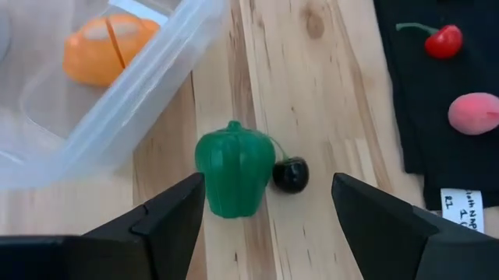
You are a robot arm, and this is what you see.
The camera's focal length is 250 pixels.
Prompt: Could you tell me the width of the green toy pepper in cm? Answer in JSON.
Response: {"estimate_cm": 4.6}

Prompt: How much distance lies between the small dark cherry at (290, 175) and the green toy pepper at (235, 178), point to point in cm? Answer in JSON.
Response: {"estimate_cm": 4.3}

